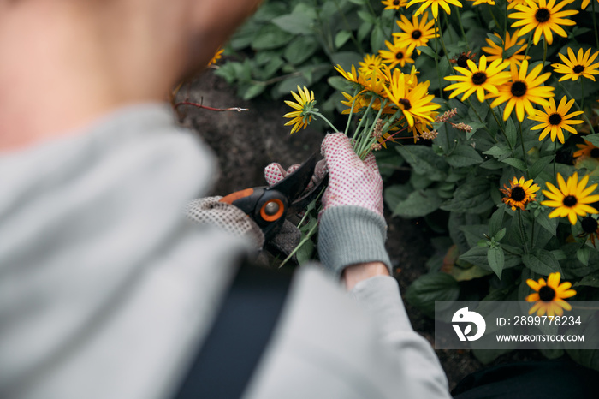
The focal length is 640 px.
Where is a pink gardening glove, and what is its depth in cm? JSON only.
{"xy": [350, 176], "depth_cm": 87.1}
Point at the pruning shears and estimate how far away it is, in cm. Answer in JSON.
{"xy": [277, 198], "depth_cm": 79.9}
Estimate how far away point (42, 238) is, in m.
0.508
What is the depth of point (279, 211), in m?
0.798
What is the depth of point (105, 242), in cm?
52.7
